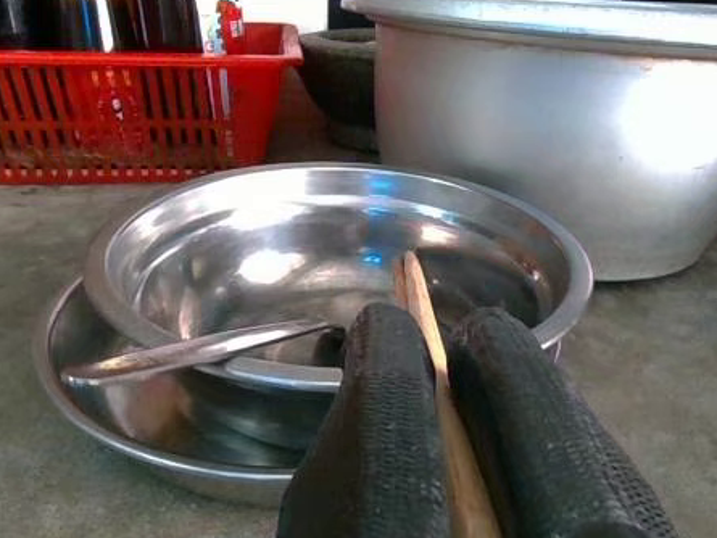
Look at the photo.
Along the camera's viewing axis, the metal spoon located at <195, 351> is 15.9 cm out.
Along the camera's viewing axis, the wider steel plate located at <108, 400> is 19.7 cm out.
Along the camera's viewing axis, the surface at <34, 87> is 38.5 cm out.
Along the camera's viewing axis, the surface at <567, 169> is 26.9 cm out.
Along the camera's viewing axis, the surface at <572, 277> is 20.4 cm out.
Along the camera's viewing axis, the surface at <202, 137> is 41.7 cm out.
